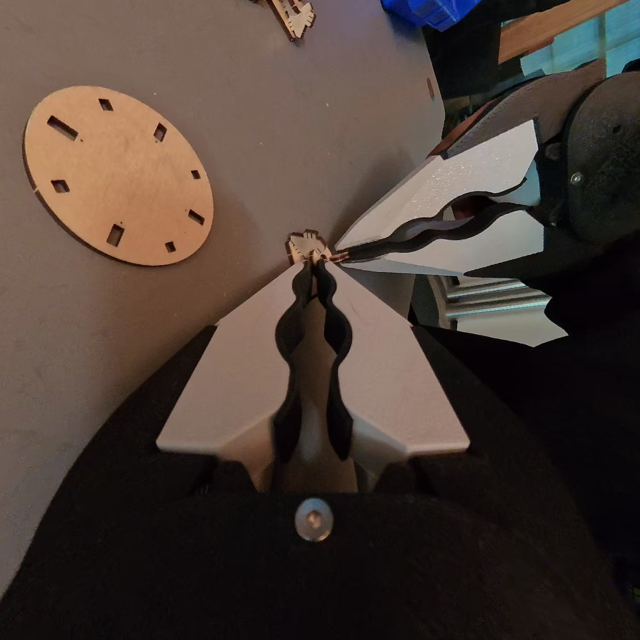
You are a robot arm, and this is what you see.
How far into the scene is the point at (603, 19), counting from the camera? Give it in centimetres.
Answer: Maybe 412.4 centimetres.
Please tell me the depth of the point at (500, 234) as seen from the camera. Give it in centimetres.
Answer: Estimated at 15.8 centimetres.
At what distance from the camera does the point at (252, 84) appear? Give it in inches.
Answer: Maybe 5.8 inches.
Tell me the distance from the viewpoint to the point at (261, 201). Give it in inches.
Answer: 5.6 inches, roughly.
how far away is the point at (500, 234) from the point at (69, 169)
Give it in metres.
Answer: It's about 0.172 metres.
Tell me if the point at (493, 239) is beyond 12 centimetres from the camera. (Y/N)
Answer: Y
